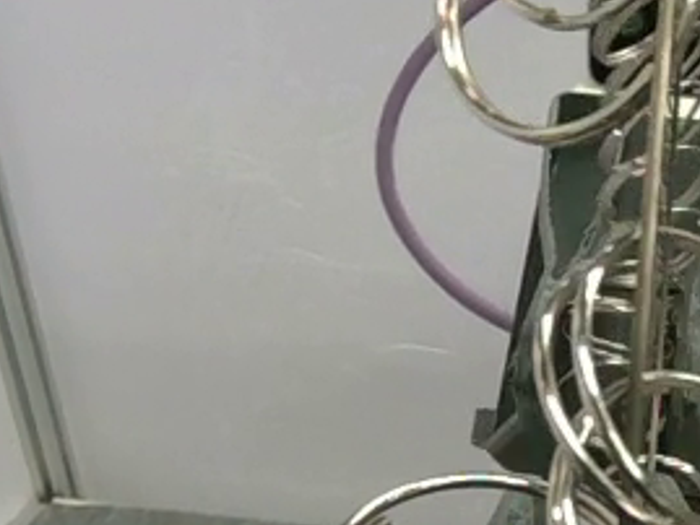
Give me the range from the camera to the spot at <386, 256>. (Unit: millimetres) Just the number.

927

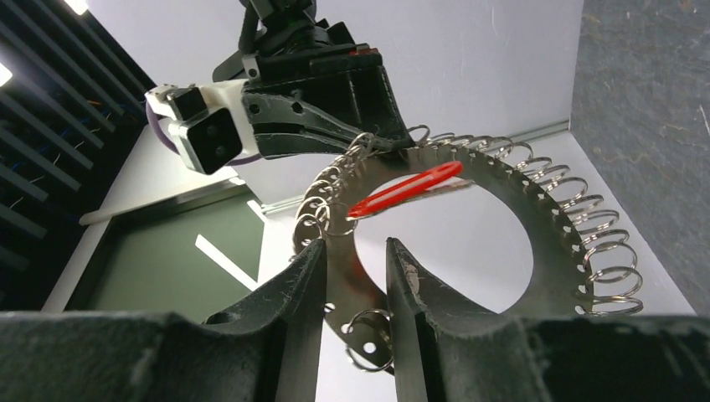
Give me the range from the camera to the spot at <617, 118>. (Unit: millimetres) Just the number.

701

